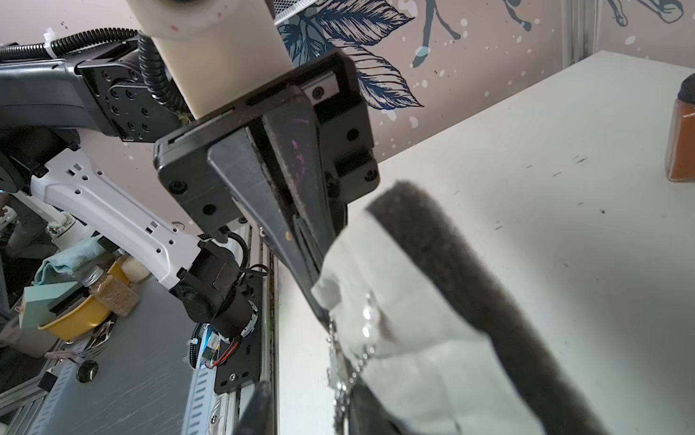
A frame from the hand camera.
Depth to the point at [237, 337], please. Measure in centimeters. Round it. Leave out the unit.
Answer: 47
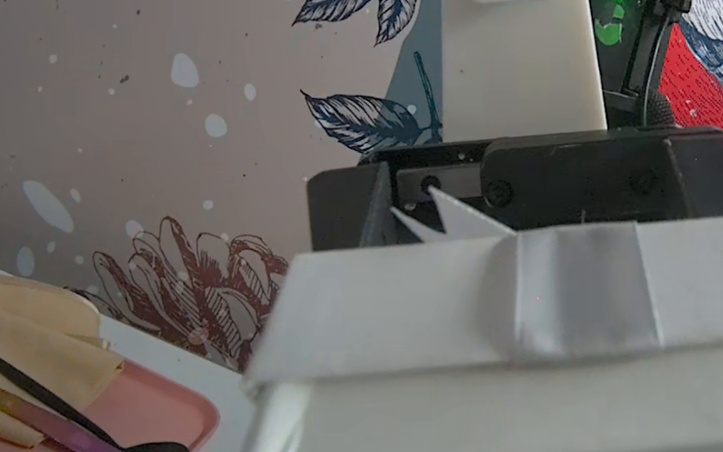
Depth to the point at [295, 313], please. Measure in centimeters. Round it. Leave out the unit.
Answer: 10
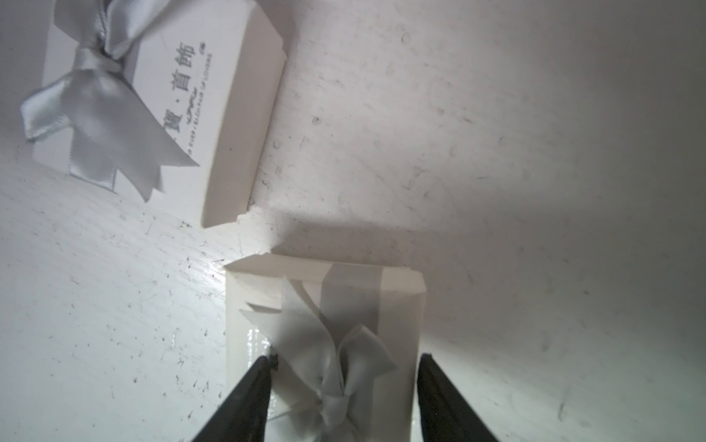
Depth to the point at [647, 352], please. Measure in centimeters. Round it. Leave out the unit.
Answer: 11
